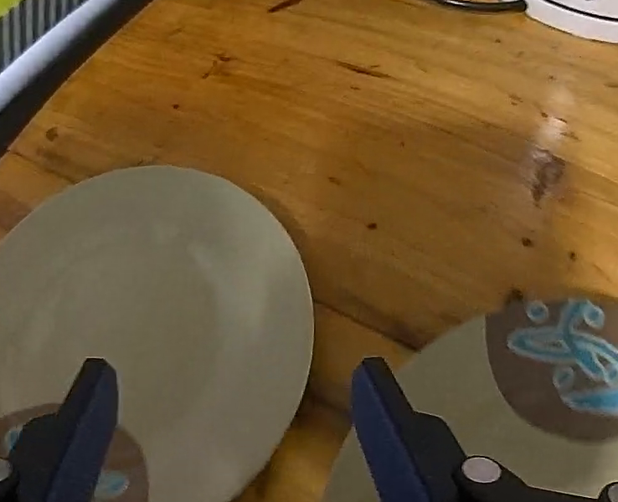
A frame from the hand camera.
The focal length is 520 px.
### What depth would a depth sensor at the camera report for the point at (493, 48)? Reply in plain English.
The camera sees the point at (493, 48) at a depth of 9.6 inches.

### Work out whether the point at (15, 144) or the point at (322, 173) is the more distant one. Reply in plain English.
Between the point at (15, 144) and the point at (322, 173), the more distant from the lens is the point at (15, 144).

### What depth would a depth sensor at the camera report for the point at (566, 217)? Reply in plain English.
The z-distance from the camera to the point at (566, 217) is 7.5 inches.

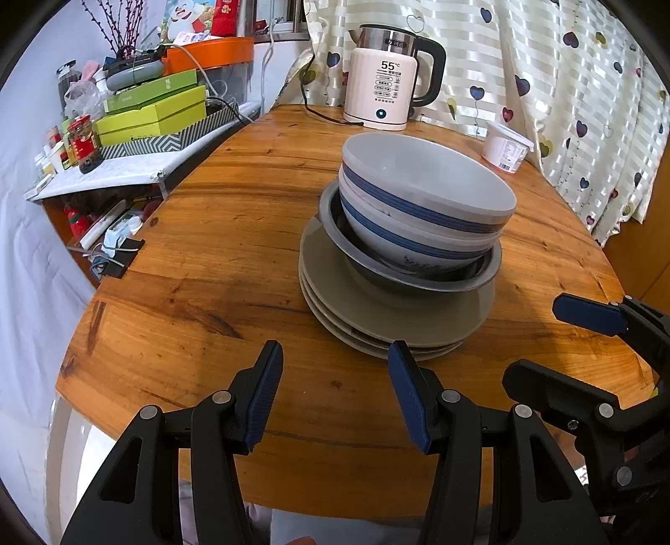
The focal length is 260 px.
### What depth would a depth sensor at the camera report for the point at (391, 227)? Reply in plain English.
The camera sees the point at (391, 227) at a depth of 4.7 inches.

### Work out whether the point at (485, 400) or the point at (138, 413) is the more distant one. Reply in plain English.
Between the point at (485, 400) and the point at (138, 413), the more distant from the lens is the point at (485, 400).

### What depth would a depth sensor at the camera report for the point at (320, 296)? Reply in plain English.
The z-distance from the camera to the point at (320, 296) is 5.9 inches.

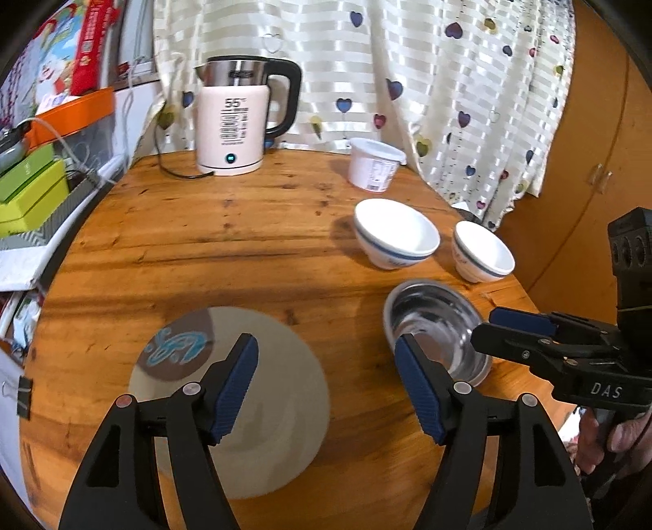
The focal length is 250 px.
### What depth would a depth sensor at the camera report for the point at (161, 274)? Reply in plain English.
The camera sees the point at (161, 274) at a depth of 9.7 inches.

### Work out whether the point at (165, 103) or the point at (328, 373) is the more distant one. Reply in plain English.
Between the point at (165, 103) and the point at (328, 373), the more distant from the lens is the point at (165, 103).

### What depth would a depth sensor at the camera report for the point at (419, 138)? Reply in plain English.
The z-distance from the camera to the point at (419, 138) is 26.9 inches.

